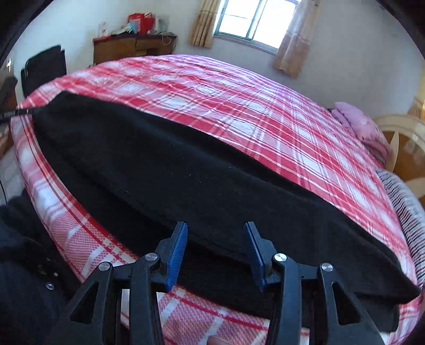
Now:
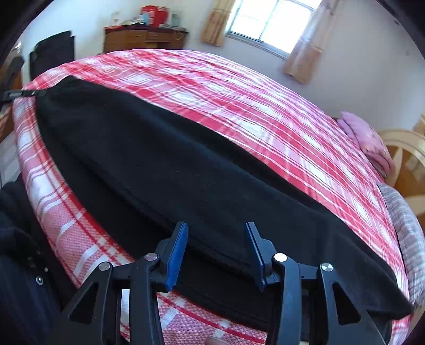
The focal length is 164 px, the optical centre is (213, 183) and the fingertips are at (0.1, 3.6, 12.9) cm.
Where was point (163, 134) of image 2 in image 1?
[156, 140]
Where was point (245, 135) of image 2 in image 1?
[236, 133]
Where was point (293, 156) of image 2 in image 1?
[285, 150]
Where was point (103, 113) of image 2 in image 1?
[99, 124]
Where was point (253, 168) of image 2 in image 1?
[244, 164]
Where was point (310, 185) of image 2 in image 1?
[303, 176]
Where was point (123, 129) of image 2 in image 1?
[119, 138]
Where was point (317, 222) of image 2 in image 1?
[311, 211]
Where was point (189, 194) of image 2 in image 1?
[184, 193]
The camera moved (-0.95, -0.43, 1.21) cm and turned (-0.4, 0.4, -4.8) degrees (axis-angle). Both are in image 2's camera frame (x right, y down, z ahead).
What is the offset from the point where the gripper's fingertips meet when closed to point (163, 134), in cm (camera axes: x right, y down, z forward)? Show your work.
Match in image 1: (156, 140)
Lens distortion: small
With the camera's turn undone = (156, 140) rotated by (0.4, -0.4, 4.8) degrees = (158, 134)
Disparity in x = 158 - 163 = -5 px, too small to triangulate
Depth ≈ 19.4 cm
Right of the camera ≈ -6.4 cm
Down from the camera ≈ -6.2 cm
From the fingertips = (right, down, depth) - fingertips = (-6.4, -6.2, 19.4) - (0.1, 3.6, 12.9) = (-6.5, -9.8, 6.5) cm
Would closing now pinch that exact spot? no
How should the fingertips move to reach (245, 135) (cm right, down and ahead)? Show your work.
Match in image 1: (236, 133)
Lens distortion: small
With the camera's turn undone = (236, 133) rotated by (0.4, -0.4, 4.8) degrees = (239, 134)
Disparity in x = 239 - 245 = -6 px, too small to triangulate
Depth ≈ 27.9 cm
Right of the camera ≈ 5.7 cm
Down from the camera ≈ -8.5 cm
From the fingertips = (right, down, depth) - fingertips = (5.7, -8.5, 27.9) - (0.1, 3.6, 12.9) = (5.6, -12.1, 15.0) cm
Would closing now pinch that exact spot? no
